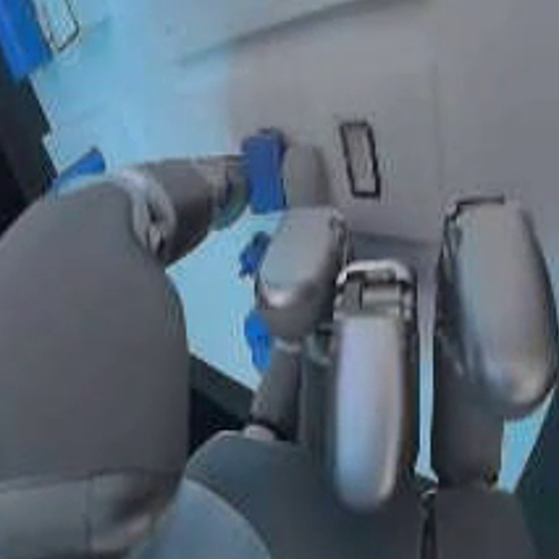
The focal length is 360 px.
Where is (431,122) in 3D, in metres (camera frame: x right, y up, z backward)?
(0.046, 0.036, -0.097)

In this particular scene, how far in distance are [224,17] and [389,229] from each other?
0.09m

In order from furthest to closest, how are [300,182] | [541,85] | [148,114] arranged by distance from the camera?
[148,114] > [300,182] > [541,85]

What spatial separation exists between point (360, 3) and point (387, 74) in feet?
0.06

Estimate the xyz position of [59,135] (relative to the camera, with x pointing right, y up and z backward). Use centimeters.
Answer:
(-18.5, 9.6, -25.2)

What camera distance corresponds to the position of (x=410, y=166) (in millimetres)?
108

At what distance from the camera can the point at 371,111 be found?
0.10 metres

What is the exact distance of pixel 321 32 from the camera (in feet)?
0.33

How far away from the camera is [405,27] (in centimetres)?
8.8

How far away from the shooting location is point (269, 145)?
0.12m

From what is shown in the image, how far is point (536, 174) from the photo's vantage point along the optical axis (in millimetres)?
89

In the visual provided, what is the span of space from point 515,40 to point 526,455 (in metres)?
0.16

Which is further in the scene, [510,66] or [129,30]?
[129,30]

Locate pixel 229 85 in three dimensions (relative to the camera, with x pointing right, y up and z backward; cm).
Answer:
(-1.9, 6.2, -13.2)

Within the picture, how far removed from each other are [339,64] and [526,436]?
0.16 m

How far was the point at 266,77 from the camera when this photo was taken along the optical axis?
0.12 meters

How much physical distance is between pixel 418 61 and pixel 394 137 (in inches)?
0.82

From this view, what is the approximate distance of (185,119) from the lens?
0.515 feet

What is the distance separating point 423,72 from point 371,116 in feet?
0.07

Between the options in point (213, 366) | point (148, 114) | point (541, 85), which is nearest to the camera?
point (541, 85)

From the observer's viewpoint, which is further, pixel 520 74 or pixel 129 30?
pixel 129 30

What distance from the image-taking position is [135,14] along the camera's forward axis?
135 mm
